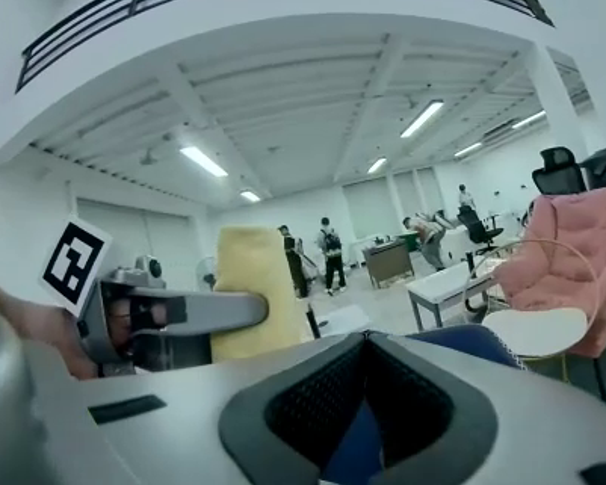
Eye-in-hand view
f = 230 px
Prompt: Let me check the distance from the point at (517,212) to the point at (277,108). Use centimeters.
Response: 540.4 centimeters

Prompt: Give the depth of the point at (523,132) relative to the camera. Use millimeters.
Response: 3161 millimeters

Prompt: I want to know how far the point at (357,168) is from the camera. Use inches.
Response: 191.1 inches

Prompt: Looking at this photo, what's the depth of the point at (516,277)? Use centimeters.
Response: 80.4 centimeters

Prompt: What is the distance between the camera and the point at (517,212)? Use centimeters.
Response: 368.3 centimeters

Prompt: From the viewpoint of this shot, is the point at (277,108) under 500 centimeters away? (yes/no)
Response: Yes

